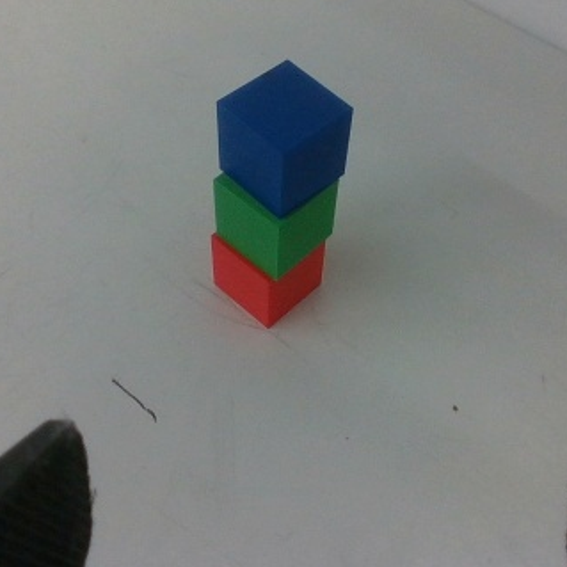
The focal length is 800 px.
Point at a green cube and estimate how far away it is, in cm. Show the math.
Location: (274, 240)
Opposite edges: (218, 224), (332, 231)
Size in pixels = sqrt((332 - 218)**2 + (231 - 224)**2) = 114 px
Real size ~ 6.6 cm
Distance from the camera = focal length * real size / size in pixels = 800 * 6.6 / 114 = 46.3 cm
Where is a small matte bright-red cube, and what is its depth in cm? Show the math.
Location: (265, 295)
Opposite edges: (214, 278), (316, 287)
Size in pixels = sqrt((316 - 214)**2 + (287 - 278)**2) = 102 px
Real size ~ 6.6 cm
Distance from the camera = focal length * real size / size in pixels = 800 * 6.6 / 102 = 51.8 cm
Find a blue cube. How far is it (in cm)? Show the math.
Location: (281, 116)
Opposite edges: (234, 93), (335, 181)
Size in pixels = sqrt((335 - 234)**2 + (181 - 93)**2) = 134 px
Real size ~ 7.1 cm
Distance from the camera = focal length * real size / size in pixels = 800 * 7.1 / 134 = 42.4 cm
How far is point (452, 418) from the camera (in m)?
0.477
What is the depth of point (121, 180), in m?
0.570
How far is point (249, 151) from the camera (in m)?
0.397
